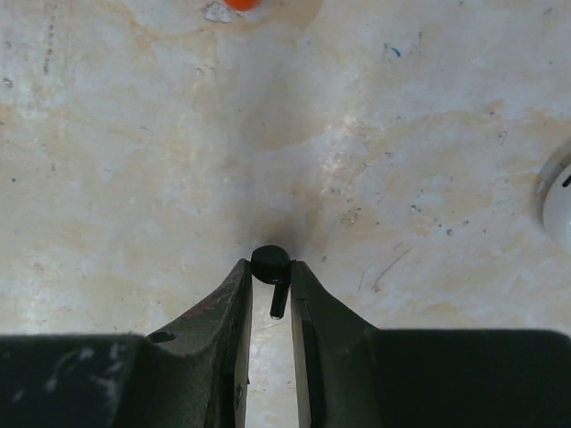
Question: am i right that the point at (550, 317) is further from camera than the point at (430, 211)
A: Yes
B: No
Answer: A

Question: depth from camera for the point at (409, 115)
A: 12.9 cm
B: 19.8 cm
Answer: A

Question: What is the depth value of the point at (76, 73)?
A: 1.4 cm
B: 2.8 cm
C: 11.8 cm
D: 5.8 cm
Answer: C

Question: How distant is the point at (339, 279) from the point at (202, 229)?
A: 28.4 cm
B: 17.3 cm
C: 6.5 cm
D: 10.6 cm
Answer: C

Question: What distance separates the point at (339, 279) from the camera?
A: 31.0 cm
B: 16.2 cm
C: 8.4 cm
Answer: B

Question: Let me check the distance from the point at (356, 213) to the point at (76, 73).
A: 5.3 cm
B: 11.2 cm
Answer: B

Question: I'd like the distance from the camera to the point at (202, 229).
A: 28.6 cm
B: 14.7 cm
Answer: B

